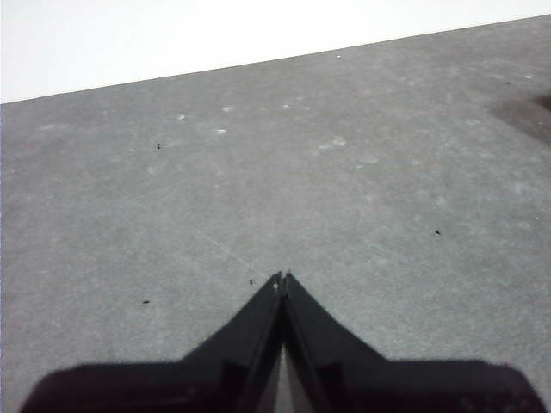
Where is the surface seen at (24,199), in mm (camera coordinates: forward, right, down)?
(387, -253, -8)

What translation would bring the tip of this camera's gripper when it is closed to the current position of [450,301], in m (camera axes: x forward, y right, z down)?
(0.111, 0.105, 0.032)

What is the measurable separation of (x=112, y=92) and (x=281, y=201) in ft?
1.393

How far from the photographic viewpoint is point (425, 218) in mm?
311

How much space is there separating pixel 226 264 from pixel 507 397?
9.69 inches

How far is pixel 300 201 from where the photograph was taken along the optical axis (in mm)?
344

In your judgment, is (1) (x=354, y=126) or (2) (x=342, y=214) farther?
(1) (x=354, y=126)

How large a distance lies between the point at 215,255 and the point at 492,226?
0.210m

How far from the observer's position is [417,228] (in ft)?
0.989

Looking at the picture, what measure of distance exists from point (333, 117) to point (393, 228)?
21.9 cm

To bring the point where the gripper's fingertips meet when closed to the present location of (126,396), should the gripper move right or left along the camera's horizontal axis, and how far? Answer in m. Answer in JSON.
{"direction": "left", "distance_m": 0.020}

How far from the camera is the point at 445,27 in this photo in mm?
740

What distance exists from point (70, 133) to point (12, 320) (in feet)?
1.025

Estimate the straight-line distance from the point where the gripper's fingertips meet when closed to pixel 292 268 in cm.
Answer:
14.7

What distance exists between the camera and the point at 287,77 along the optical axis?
2.016ft

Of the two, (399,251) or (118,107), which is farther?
(118,107)

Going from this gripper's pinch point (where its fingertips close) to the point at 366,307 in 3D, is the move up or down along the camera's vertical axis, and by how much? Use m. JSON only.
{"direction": "down", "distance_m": 0.036}

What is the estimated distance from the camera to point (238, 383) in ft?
0.216

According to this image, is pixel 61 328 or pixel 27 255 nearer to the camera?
pixel 61 328

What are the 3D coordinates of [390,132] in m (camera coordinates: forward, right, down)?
(0.436, 0.121, -0.083)

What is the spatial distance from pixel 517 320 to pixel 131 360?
0.744 feet

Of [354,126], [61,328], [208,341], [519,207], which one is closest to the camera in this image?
[208,341]

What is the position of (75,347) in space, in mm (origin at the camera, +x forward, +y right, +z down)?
(241, -127, 86)

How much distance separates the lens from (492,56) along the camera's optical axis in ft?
1.986

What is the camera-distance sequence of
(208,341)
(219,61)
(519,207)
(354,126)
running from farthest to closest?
(219,61)
(354,126)
(519,207)
(208,341)

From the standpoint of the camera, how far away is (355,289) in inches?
10.15

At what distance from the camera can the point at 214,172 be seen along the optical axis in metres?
0.397
